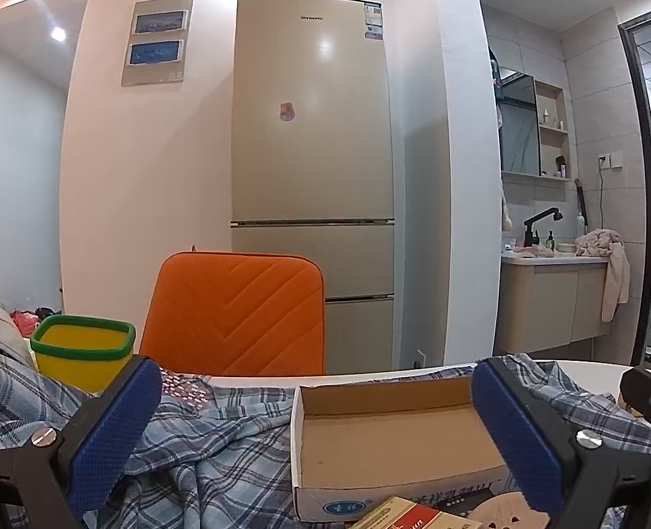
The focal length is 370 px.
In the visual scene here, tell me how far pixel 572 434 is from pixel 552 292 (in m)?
1.64

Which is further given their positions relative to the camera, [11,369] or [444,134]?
[444,134]

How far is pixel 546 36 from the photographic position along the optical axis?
69.56 inches

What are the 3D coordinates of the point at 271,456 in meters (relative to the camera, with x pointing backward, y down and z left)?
(-0.332, 0.193, 0.053)

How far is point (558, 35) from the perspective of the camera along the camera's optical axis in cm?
178.0

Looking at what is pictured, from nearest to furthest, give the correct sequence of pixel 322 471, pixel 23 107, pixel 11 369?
1. pixel 11 369
2. pixel 322 471
3. pixel 23 107

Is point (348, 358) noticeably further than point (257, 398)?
Yes

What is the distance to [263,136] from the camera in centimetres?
108.6

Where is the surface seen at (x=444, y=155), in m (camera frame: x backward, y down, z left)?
(-1.324, -0.415, -0.458)

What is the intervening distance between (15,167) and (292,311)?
120.67 inches

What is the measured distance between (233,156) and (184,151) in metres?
0.58

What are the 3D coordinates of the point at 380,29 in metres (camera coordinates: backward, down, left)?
(-1.109, -0.831, -0.203)

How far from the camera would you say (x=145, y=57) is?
1424 mm

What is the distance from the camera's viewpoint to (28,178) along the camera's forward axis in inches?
92.09

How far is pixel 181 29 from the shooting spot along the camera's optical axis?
1433 millimetres

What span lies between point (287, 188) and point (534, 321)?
1173mm

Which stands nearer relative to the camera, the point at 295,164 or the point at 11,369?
the point at 11,369

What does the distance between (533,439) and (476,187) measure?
1382mm

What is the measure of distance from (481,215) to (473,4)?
0.95 meters

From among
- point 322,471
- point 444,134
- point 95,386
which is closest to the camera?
point 322,471

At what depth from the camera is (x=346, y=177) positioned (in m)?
1.14

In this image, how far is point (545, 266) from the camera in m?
1.37

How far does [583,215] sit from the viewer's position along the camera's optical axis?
1.85 meters
